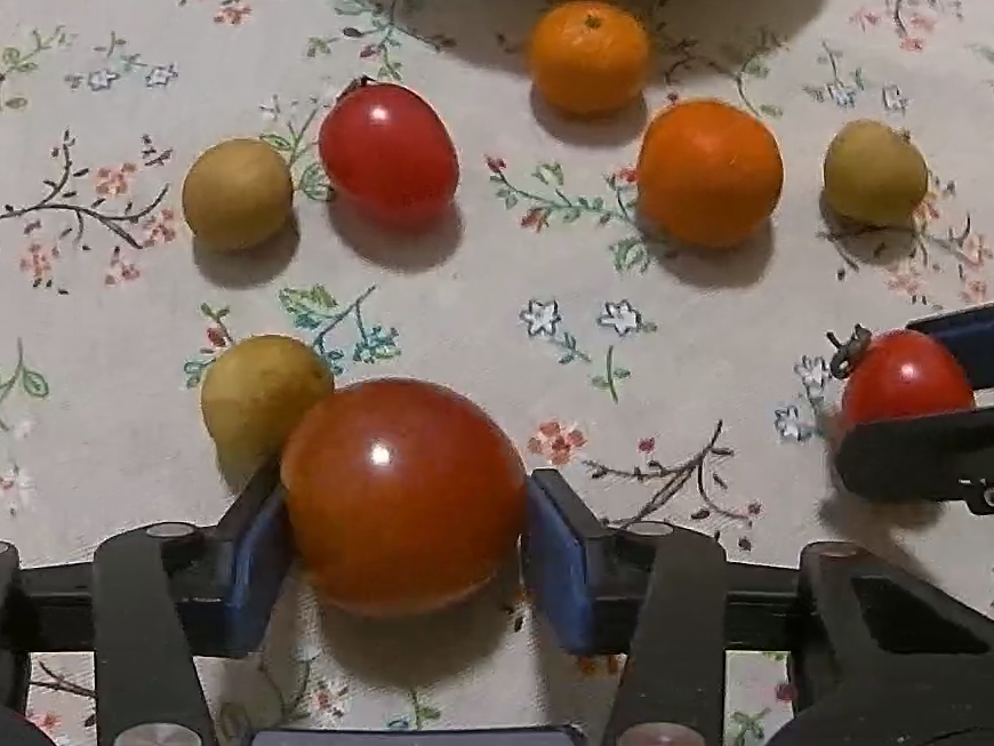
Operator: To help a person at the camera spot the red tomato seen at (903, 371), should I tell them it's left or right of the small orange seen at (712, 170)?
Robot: right
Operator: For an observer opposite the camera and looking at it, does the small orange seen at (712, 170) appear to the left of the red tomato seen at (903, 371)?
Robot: no
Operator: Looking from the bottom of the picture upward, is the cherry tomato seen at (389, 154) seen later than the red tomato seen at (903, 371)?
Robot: yes
